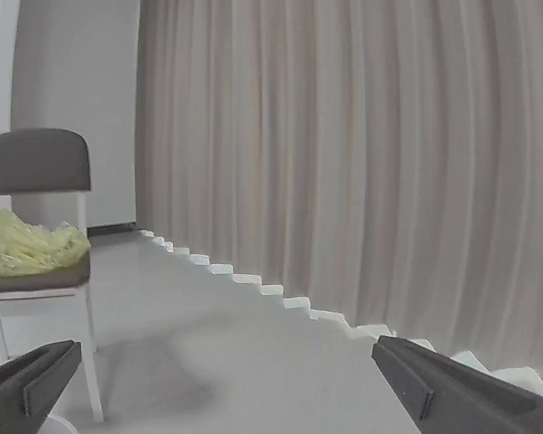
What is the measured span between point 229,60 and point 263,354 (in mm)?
1594

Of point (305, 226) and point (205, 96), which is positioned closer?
point (305, 226)

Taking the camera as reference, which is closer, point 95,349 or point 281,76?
point 95,349

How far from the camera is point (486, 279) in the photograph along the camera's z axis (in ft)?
3.216

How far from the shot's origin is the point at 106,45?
234.3cm

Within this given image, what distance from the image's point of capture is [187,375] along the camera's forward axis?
0.987 meters

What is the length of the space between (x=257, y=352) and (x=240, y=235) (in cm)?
78.8

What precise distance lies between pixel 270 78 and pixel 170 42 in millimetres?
1176

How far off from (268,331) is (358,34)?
4.167 ft

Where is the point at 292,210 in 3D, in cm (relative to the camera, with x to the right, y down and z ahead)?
(10.0, -2.8, 150.8)

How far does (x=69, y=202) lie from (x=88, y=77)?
1.102 m

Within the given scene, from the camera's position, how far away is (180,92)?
6.942 feet

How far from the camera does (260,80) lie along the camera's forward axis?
1.666 metres

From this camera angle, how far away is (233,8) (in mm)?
1622

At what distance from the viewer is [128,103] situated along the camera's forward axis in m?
2.596

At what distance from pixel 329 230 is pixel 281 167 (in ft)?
1.414

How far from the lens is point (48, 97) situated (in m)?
2.084

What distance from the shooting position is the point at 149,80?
2.423 m

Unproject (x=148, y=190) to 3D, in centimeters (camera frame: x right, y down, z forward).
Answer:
(-105.2, -21.8, 259.0)

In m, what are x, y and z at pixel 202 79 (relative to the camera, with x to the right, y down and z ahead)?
(-0.441, -0.899, 1.940)

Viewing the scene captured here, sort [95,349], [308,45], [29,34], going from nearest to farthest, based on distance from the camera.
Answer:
[95,349] → [308,45] → [29,34]

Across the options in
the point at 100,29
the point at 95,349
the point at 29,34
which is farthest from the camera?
the point at 100,29

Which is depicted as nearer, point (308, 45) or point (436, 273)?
point (436, 273)
